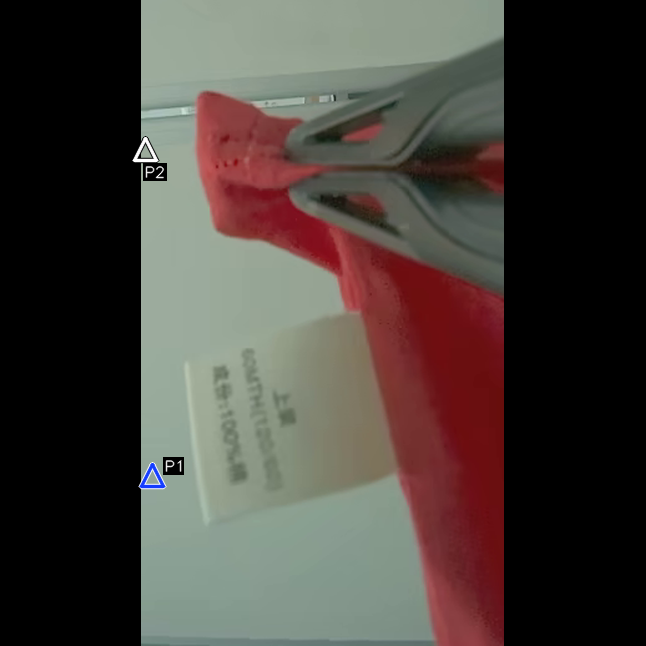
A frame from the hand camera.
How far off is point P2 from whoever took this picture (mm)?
Roughly 779 mm.
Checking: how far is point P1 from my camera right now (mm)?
Roughly 1049 mm.
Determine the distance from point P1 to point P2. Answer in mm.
Roughly 547 mm.
